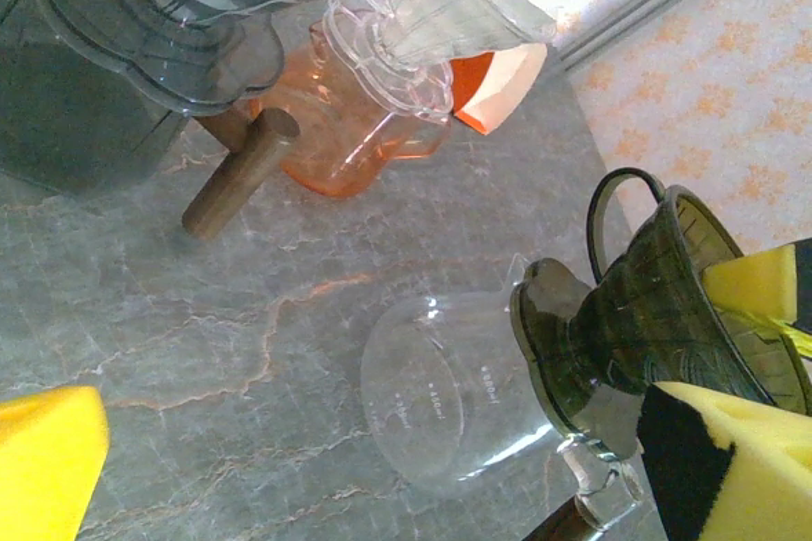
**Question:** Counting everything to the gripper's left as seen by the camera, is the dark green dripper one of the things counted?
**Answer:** No.

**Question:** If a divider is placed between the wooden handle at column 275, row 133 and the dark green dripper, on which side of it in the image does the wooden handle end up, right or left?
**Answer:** Left.

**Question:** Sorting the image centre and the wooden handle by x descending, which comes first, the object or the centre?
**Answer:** The centre.

